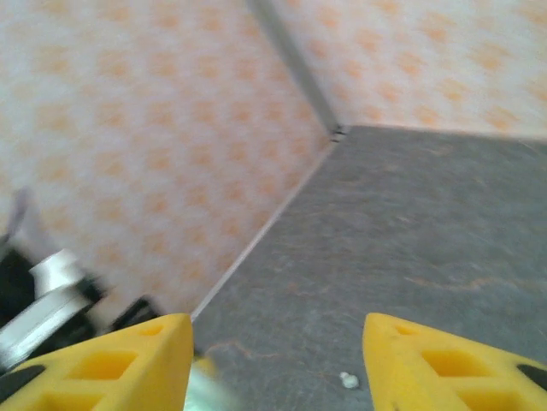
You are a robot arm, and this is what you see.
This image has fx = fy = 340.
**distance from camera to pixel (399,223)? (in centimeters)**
roughly 60.5 cm

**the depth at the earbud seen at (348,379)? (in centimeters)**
roughly 47.8 cm

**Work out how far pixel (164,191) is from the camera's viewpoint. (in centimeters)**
roughly 73.3 cm

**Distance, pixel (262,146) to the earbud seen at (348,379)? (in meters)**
roughly 0.559 m

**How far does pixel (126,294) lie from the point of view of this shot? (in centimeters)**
roughly 73.9 cm

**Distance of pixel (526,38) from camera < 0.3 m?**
nope

